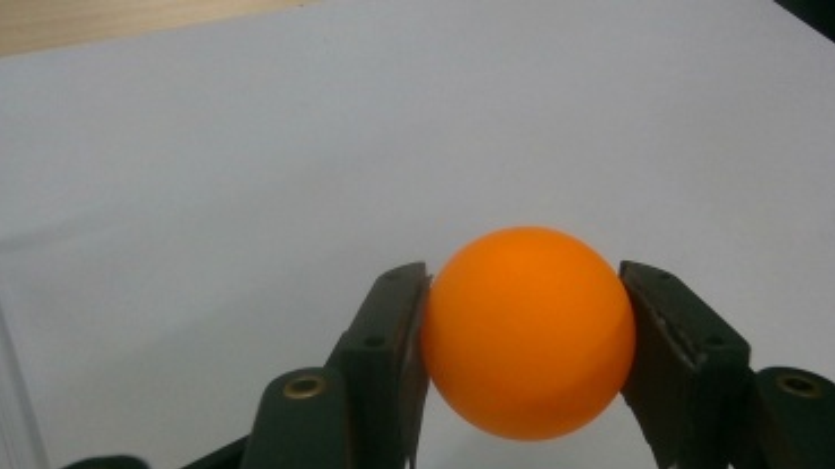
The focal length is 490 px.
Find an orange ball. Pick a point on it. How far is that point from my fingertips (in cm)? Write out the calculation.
Where the fingertips would meet: at (517, 304), depth ≈ 11.4 cm
Orange ball: at (530, 320), depth ≈ 6.9 cm
Ahead = object depth - fingertip depth = 6.9 - 11.4 = -4.5 cm
Right of the fingertips ≈ -0.2 cm
Down from the fingertips ≈ -0.1 cm
Total distance = sqrt(ahead^2 + right^2 + down^2) = sqrt((-4.5)^2 + (-0.2)^2 + (-0.1)^2) = 4.5 cm
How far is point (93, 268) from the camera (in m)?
0.185
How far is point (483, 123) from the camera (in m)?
0.274
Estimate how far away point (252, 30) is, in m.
0.274
